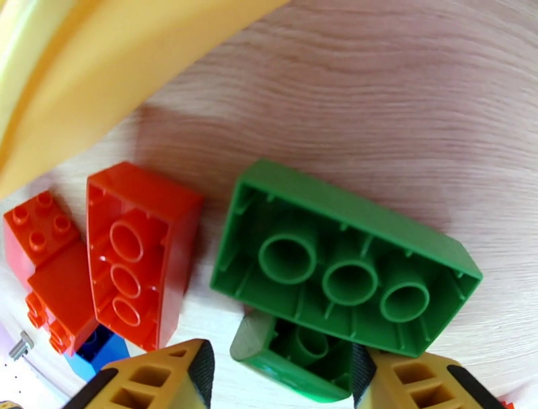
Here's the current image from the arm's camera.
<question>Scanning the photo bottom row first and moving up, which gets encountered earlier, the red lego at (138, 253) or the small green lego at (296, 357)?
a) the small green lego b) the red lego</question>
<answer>a)</answer>
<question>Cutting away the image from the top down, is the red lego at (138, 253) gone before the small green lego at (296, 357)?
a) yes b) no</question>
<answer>a)</answer>
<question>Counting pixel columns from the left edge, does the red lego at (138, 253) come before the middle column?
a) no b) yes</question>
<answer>b)</answer>
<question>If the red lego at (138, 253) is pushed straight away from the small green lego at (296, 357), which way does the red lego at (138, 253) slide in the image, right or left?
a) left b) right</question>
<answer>a)</answer>
